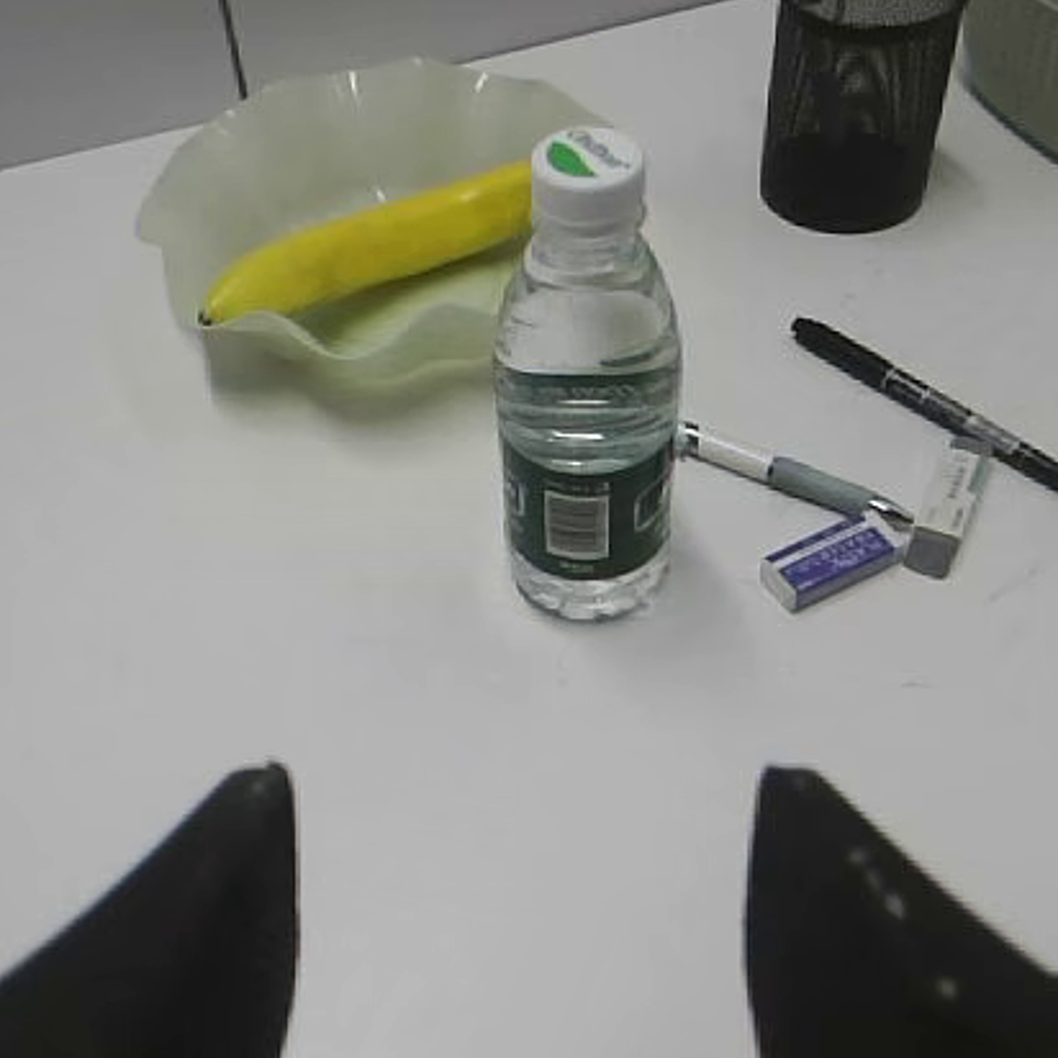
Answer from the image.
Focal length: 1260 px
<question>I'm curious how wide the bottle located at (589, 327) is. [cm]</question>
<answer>5.5 cm</answer>
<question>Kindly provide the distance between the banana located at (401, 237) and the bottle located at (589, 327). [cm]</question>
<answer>21.7 cm or so.</answer>
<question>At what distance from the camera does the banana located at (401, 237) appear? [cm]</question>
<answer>I'd estimate 55.5 cm.</answer>
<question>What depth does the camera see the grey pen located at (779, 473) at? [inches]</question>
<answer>I'd estimate 18.9 in.</answer>
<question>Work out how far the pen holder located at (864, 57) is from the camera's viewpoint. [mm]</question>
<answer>The pen holder located at (864, 57) sits about 532 mm away.</answer>
